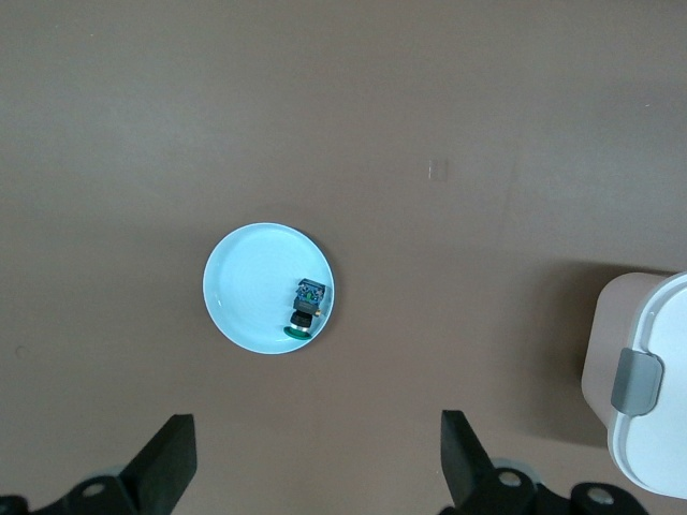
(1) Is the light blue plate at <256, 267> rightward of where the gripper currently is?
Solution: Nope.
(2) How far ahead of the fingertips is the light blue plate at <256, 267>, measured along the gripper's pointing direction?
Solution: Around 42.7 centimetres.
